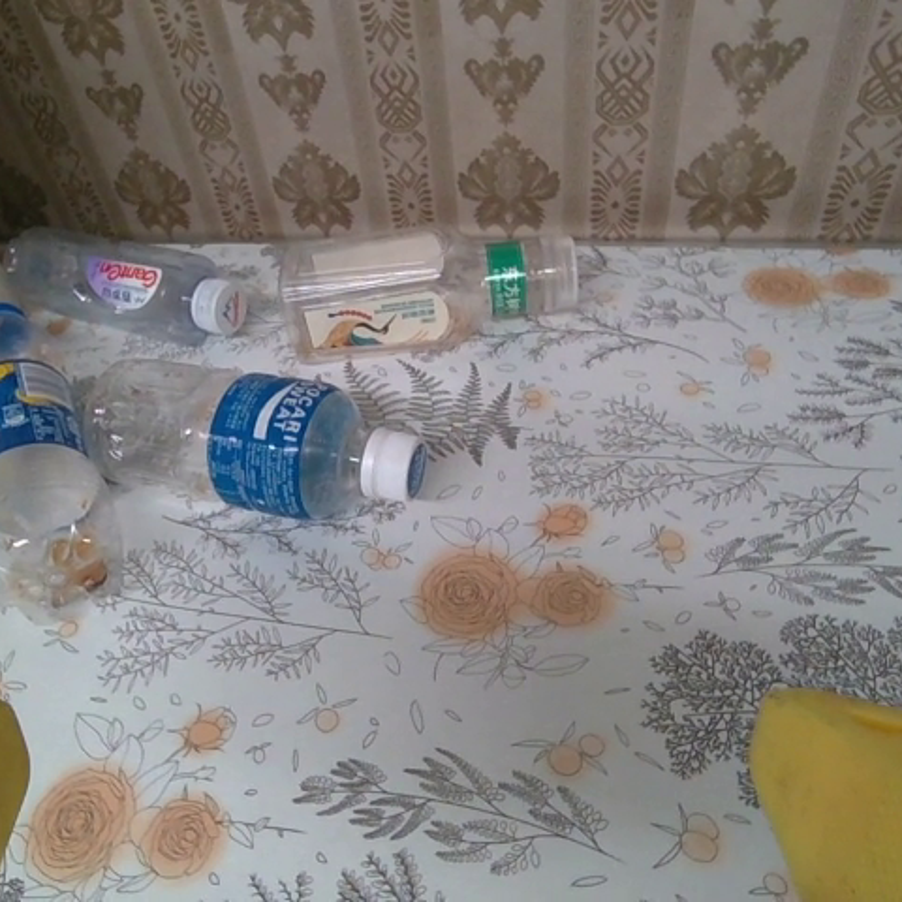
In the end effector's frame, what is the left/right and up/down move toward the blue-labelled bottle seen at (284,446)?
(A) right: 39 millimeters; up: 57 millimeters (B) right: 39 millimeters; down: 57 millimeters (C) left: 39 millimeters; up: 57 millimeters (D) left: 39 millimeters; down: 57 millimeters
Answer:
(D)
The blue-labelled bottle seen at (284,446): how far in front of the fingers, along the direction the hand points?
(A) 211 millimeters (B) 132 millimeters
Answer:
(A)
